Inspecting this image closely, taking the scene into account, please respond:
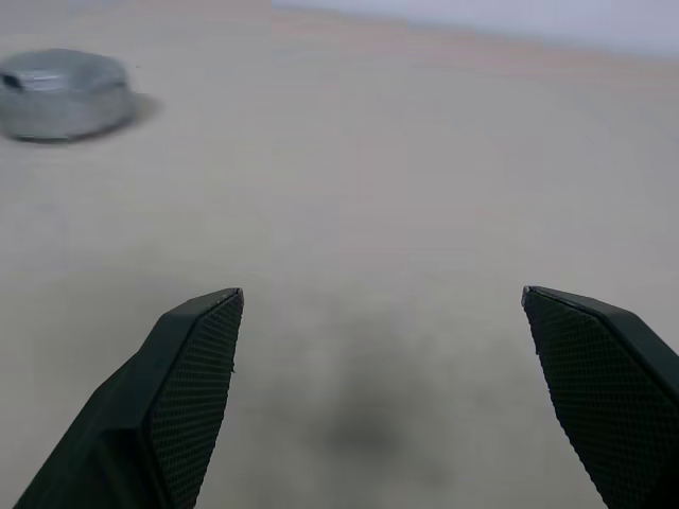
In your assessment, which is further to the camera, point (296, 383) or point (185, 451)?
point (296, 383)

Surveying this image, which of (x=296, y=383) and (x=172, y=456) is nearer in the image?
(x=172, y=456)

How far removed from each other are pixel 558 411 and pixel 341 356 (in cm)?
6.9

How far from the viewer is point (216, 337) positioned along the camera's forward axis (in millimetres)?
85

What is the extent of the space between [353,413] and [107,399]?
0.077 metres

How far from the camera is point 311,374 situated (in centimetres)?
13.5

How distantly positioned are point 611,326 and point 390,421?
0.065 meters

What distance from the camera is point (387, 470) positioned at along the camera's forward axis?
4.09 inches

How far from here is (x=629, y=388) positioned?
0.066m

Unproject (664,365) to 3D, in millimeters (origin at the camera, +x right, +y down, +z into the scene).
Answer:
(51, 17, 64)

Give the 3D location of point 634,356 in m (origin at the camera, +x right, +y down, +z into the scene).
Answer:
(0.048, 0.016, 0.066)

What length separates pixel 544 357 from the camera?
0.304 ft

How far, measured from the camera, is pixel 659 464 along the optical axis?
0.061m

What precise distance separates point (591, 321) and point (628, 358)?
0.011 metres

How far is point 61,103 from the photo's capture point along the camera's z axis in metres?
0.248

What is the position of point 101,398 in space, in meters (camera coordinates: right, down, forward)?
(-0.035, 0.021, 0.062)

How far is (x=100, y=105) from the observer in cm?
26.0

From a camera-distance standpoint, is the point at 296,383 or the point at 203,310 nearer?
the point at 203,310

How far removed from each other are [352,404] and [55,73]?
0.865ft

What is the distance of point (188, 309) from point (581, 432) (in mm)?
79

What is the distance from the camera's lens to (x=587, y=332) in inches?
3.04
